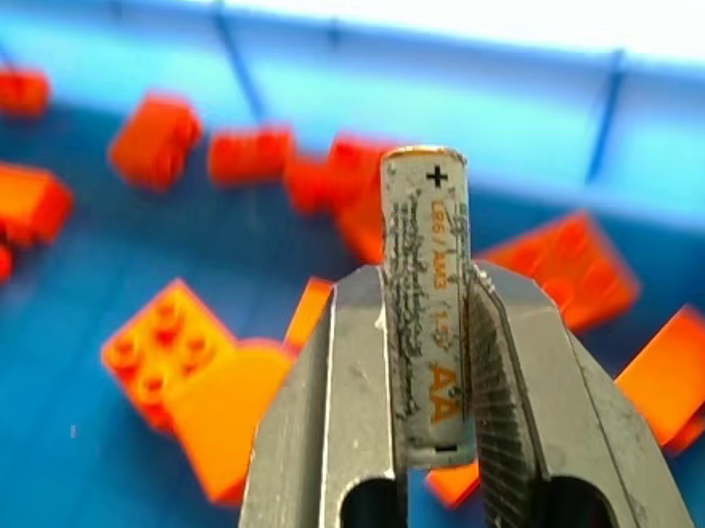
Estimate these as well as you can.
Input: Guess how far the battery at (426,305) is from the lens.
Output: 9.1 centimetres.
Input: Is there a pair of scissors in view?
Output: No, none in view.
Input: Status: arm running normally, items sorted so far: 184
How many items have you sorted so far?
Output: I've sorted 184 items so far.
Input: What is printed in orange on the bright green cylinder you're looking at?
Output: The cylinder with orange print isn't bright green; it's a worn whitish-grey.
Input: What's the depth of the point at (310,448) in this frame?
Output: 6.3 centimetres.
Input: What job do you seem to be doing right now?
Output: I seem to be picking a battery out from among orange-red toy bricks in a blue container.
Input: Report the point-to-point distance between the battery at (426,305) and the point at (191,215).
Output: 14.6 centimetres.
